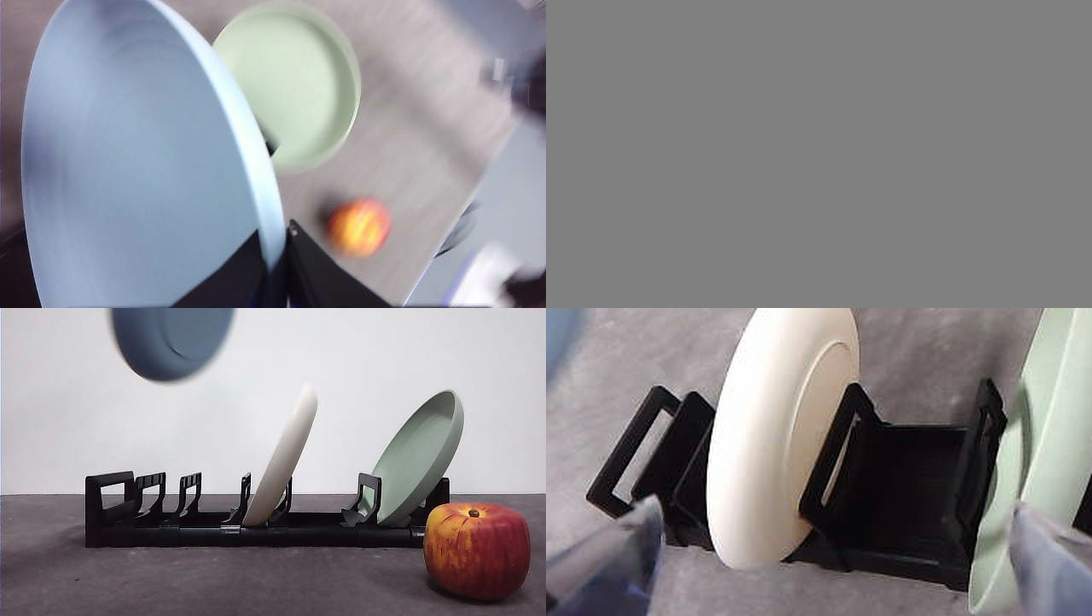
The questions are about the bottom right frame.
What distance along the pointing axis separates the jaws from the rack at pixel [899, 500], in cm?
The rack at pixel [899, 500] is 29.5 cm ahead.
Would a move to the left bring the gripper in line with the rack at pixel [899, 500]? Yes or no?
No
